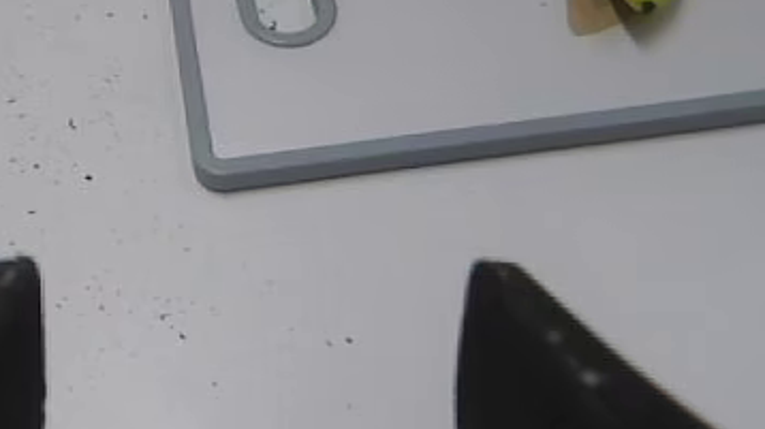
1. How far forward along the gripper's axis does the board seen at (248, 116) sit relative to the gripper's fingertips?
~257 mm
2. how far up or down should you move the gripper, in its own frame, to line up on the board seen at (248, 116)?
down: 83 mm
